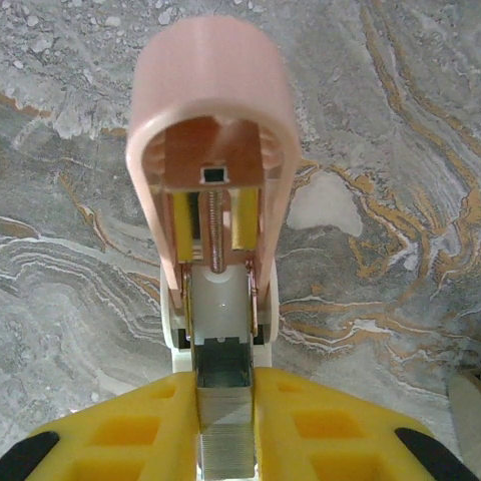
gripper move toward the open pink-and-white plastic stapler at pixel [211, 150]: Left: 0 inches, up: 2 inches, back: 0 inches
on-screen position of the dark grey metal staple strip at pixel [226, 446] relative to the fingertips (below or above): Below
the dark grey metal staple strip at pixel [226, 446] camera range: 4 inches
